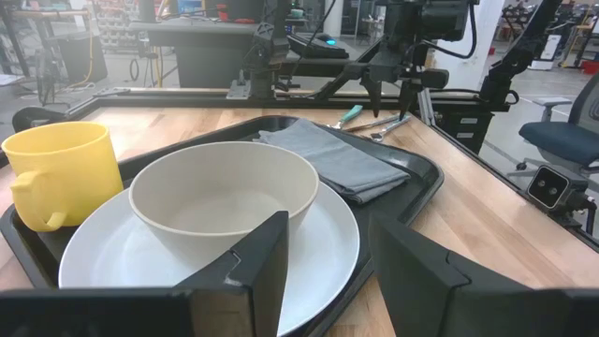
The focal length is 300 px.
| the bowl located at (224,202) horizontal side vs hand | left |
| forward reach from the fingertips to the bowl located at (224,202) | 0.22 m |
